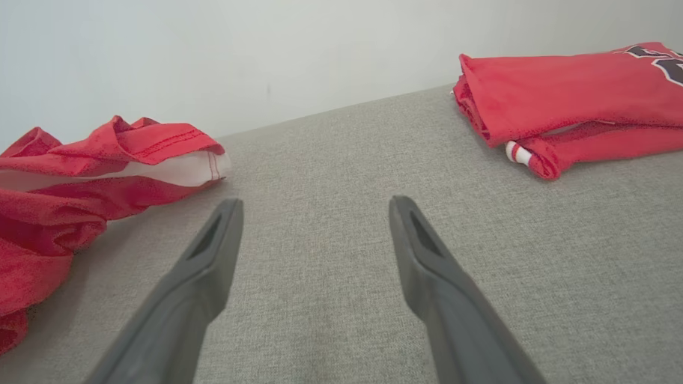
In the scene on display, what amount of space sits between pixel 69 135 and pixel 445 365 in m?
0.76

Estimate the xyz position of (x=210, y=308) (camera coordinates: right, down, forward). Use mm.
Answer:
(-31, 28, 85)

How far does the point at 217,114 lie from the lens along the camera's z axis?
0.61 m

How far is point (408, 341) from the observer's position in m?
0.17

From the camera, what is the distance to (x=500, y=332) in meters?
0.07

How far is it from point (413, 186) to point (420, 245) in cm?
17.9

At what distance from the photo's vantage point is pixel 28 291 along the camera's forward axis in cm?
20.4

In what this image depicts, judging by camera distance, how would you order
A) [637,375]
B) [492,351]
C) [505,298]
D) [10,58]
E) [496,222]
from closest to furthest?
1. [492,351]
2. [637,375]
3. [505,298]
4. [496,222]
5. [10,58]

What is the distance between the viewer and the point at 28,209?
22.1 centimetres

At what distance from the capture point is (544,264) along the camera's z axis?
0.19 meters

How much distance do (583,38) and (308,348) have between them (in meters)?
0.62

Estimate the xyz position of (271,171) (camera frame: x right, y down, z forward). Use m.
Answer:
(-0.063, -0.019, 0.330)

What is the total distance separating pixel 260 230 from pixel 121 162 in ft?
0.36

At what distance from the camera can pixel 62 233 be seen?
24.5 centimetres

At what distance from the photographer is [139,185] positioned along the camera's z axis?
270 mm

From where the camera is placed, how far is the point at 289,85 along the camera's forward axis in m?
0.59

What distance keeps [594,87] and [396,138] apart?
15.2 cm

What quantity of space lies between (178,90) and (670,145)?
2.006ft

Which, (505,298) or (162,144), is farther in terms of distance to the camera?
(162,144)

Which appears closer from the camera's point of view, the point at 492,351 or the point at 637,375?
the point at 492,351

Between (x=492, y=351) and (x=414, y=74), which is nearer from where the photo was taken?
(x=492, y=351)

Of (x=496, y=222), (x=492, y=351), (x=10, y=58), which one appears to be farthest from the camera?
(x=10, y=58)

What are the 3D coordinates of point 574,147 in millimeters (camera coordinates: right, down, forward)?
(153, -29, 244)
